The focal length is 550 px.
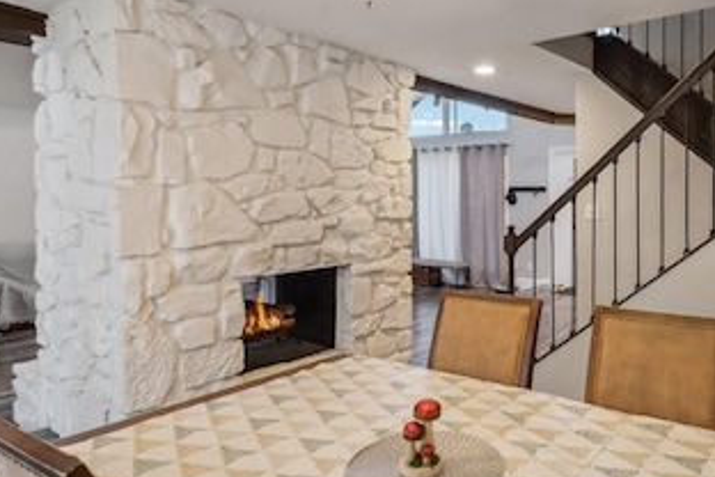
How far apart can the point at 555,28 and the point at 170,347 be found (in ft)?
8.48

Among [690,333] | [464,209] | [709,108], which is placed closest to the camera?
[690,333]

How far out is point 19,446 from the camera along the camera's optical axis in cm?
105

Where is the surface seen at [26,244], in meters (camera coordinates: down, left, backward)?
(0.04, 3.26, -6.94)

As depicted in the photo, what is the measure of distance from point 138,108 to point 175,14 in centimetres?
50

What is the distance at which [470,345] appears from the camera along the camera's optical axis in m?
2.01

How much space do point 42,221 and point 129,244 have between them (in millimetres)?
968

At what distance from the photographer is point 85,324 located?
3.18 m

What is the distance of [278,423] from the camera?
5.30ft

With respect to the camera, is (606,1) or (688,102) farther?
(688,102)

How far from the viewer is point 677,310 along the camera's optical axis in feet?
7.91

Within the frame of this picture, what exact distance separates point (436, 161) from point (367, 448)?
22.2 feet

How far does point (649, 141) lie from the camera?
3651 mm

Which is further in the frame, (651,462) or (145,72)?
(145,72)

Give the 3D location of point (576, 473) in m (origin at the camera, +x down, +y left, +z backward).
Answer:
(0.52, -0.49, -1.15)

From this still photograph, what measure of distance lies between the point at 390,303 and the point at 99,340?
1.72 m

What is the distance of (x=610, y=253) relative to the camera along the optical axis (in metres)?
3.84

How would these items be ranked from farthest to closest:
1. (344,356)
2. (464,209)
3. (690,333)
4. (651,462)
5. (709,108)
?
1. (464,209)
2. (709,108)
3. (344,356)
4. (690,333)
5. (651,462)

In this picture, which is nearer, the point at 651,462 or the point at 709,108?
the point at 651,462

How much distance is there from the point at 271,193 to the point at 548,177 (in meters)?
4.52

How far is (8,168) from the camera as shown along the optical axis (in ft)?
22.7

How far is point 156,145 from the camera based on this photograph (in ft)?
9.65

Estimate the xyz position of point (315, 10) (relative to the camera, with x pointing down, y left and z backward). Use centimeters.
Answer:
(-118, 17, -296)
